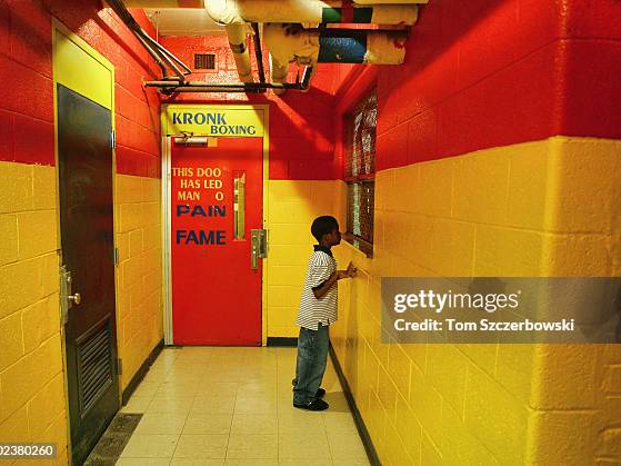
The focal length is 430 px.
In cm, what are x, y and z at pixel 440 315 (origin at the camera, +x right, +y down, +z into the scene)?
(45, 28, 147)

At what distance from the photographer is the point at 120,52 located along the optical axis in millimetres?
3081

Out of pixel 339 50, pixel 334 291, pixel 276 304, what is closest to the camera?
pixel 339 50

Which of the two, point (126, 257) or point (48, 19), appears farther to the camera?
point (126, 257)

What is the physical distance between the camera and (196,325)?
170 inches

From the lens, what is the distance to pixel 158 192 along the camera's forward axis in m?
4.12

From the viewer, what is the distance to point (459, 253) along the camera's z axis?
1.33 meters

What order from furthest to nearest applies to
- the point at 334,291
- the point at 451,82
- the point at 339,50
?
the point at 334,291 > the point at 339,50 > the point at 451,82

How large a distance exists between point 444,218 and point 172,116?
11.1 ft

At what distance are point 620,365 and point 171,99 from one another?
405 cm

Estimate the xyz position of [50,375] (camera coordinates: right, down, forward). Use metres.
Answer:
(-1.22, 0.67, 2.06)

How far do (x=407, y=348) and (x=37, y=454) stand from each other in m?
1.68

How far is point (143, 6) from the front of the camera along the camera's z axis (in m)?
2.11

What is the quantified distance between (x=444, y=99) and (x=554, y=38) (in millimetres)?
569

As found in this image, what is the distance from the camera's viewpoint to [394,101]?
6.78 feet

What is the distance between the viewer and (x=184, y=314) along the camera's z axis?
4.30 meters

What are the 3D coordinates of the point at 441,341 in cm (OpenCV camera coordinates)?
(45, 37, 146)

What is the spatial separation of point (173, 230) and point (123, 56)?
1655 millimetres

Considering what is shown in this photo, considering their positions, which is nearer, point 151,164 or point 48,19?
point 48,19

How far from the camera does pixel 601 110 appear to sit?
34.9 inches

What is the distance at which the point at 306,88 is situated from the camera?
3.65 m

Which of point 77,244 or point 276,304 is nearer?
point 77,244

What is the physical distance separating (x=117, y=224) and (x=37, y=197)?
3.69 ft
